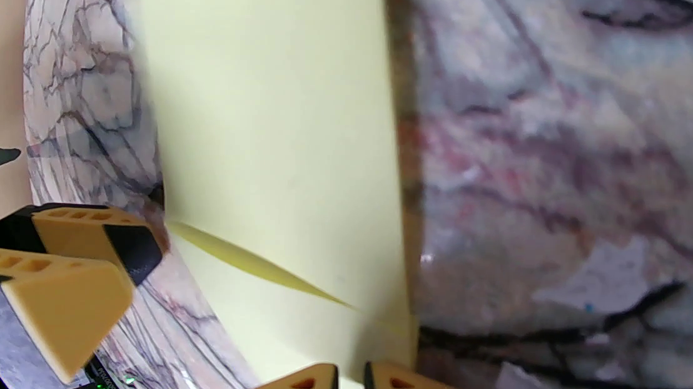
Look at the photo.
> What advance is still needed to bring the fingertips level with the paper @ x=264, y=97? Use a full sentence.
The forward distance from the fingertips along the approach axis to the paper @ x=264, y=97 is 0.035 metres.
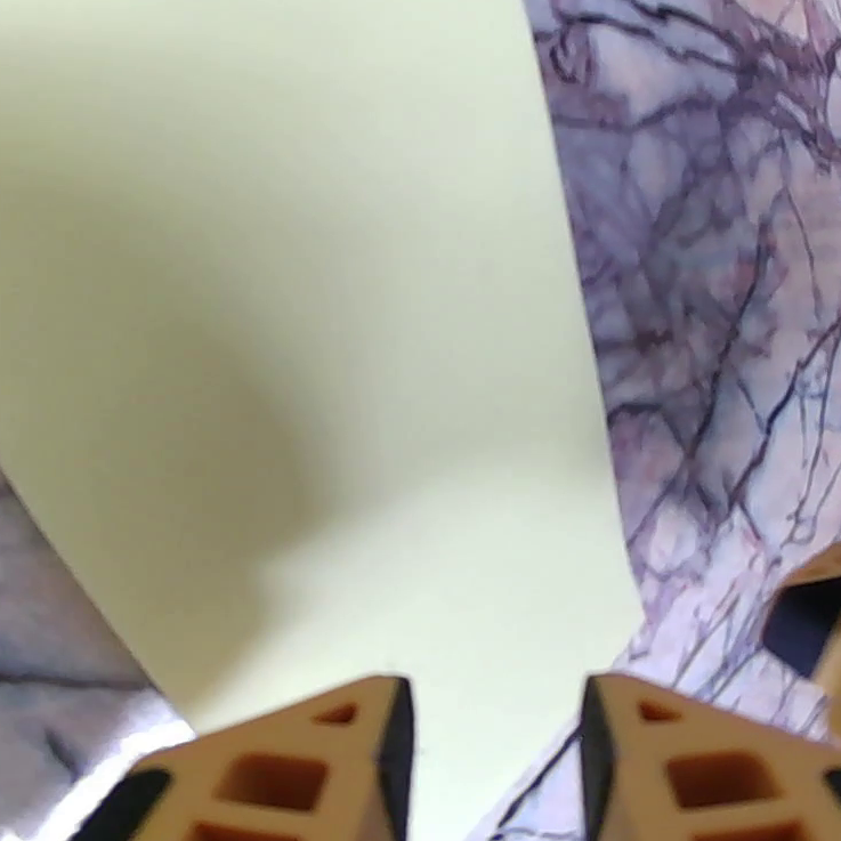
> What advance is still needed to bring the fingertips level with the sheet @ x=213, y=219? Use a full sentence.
The forward distance from the fingertips along the approach axis to the sheet @ x=213, y=219 is 0.037 metres.
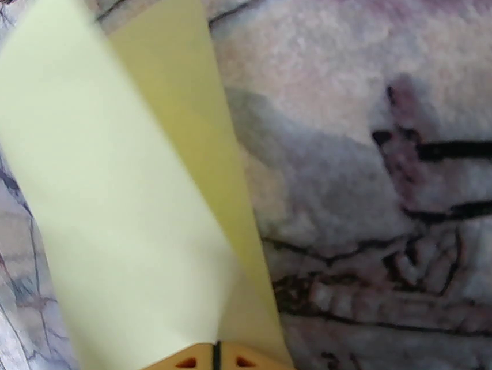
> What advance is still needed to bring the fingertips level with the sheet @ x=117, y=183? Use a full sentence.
The forward distance from the fingertips along the approach axis to the sheet @ x=117, y=183 is 0.036 metres.
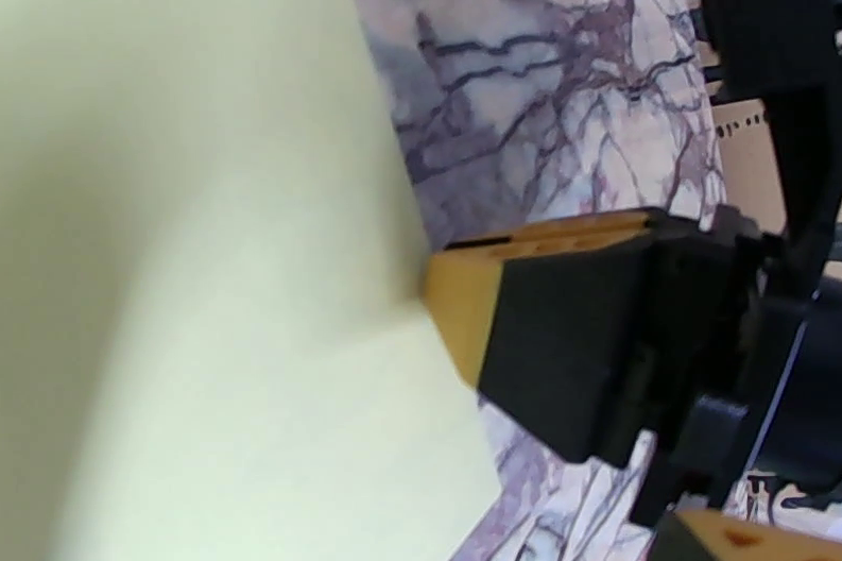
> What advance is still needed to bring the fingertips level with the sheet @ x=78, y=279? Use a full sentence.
The forward distance from the fingertips along the approach axis to the sheet @ x=78, y=279 is 0.048 metres.
